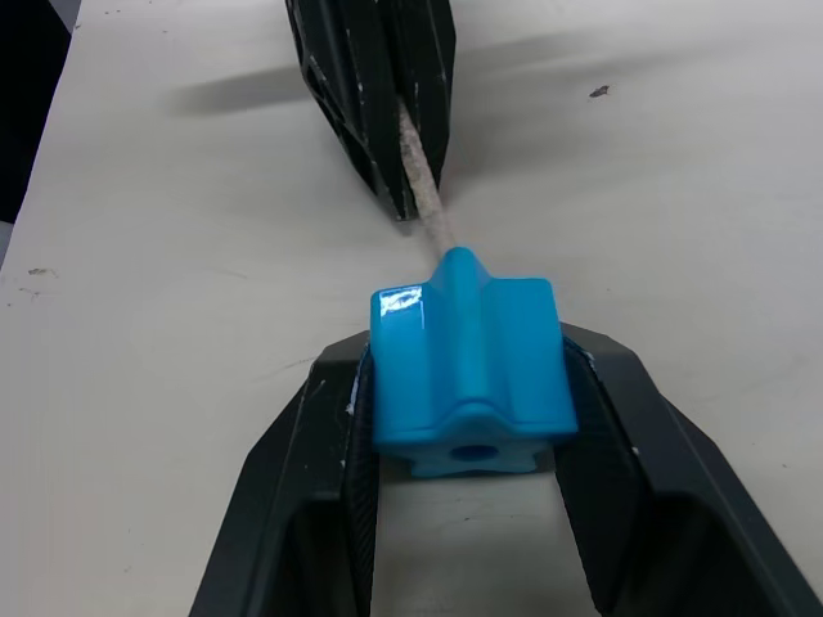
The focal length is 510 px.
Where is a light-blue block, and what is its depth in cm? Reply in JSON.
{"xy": [472, 397], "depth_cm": 7.2}
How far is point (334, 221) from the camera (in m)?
0.12
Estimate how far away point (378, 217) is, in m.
0.12
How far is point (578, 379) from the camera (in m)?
0.07
